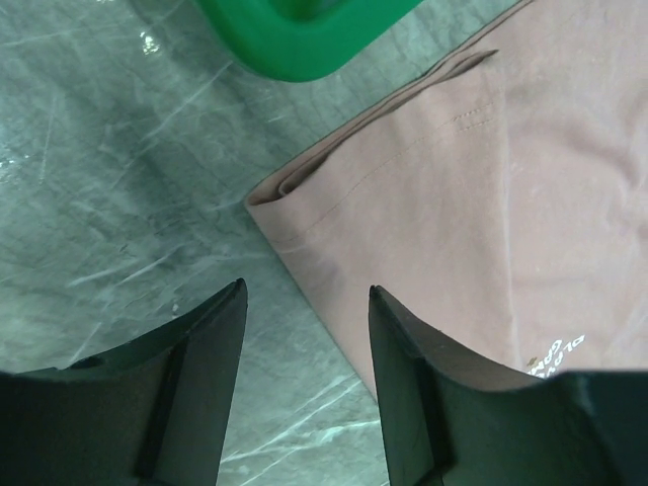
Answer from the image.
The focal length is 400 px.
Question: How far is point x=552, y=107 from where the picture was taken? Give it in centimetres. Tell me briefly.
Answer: The distance between the lens and point x=552, y=107 is 21.7 cm.

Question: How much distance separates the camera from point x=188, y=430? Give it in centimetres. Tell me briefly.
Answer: Point x=188, y=430 lies at roughly 8.9 cm from the camera.

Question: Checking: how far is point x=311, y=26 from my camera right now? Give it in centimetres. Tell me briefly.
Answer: Point x=311, y=26 is at a depth of 8.2 cm.

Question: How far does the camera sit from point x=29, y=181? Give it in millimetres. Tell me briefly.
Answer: Relative to the camera, point x=29, y=181 sits at a depth of 123 mm.

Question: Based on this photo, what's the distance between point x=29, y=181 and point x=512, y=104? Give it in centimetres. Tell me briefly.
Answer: The segment joining point x=29, y=181 and point x=512, y=104 has a length of 21.4 cm.

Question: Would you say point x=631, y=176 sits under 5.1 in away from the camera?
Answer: No

